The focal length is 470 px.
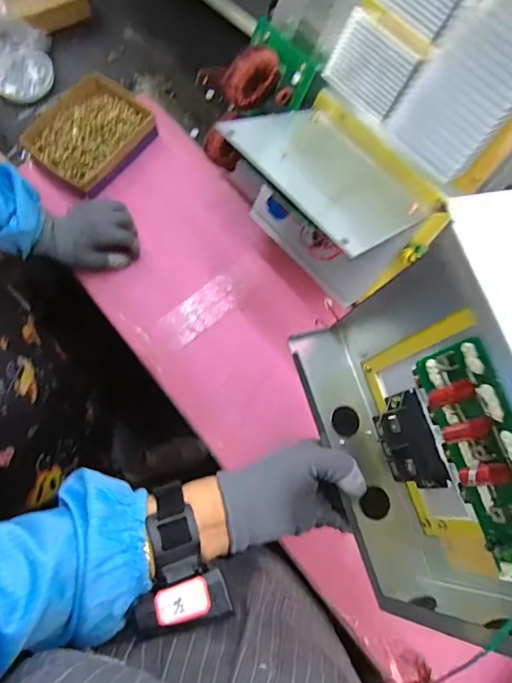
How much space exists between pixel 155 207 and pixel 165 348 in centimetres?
23.2

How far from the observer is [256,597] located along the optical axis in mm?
422

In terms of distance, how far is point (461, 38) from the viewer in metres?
0.415

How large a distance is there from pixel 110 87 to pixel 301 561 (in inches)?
29.66

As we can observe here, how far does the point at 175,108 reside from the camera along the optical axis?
30.99 inches

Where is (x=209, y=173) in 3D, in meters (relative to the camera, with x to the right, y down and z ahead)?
(-0.073, -0.264, 0.746)

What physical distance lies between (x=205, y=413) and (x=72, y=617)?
32.8 centimetres

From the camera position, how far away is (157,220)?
0.730 meters

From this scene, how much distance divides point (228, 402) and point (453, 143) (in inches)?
15.80

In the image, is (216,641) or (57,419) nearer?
(216,641)

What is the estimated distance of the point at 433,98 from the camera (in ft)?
1.470

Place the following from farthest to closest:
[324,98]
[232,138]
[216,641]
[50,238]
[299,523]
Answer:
[50,238] > [324,98] > [232,138] > [299,523] > [216,641]

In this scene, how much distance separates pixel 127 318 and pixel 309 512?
391 millimetres

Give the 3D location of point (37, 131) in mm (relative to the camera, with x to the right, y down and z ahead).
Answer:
(-335, -322, 728)

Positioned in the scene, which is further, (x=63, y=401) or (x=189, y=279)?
(x=63, y=401)

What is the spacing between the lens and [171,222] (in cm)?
72.6

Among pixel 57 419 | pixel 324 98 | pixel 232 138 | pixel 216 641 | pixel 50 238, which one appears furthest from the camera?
pixel 57 419

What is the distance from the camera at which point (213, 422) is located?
0.632m

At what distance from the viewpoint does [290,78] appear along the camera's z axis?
57.5 cm

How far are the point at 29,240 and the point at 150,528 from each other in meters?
0.443

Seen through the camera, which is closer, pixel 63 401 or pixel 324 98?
pixel 324 98

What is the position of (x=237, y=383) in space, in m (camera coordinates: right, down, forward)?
(-0.025, 0.058, 0.645)

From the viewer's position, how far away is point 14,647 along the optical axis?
29.3 cm
